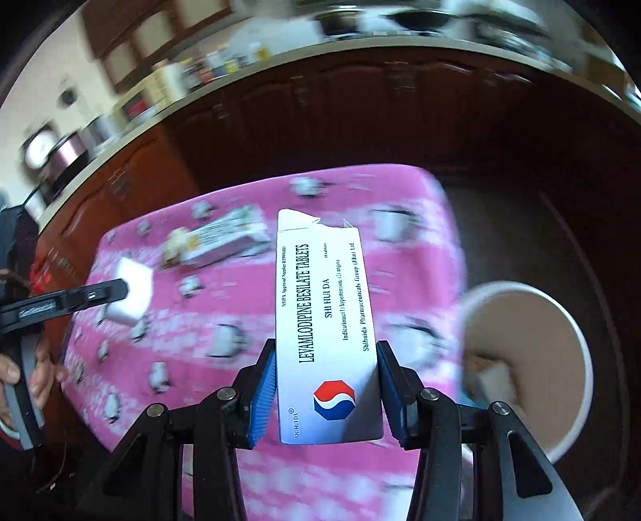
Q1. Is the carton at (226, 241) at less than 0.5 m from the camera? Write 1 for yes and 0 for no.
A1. 1

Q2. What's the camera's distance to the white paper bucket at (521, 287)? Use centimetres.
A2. 28.1 cm

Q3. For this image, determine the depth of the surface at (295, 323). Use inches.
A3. 4.3 in

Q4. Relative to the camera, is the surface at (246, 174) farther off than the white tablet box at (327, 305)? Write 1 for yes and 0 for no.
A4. 1

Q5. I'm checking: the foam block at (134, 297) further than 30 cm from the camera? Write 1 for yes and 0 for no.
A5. 0

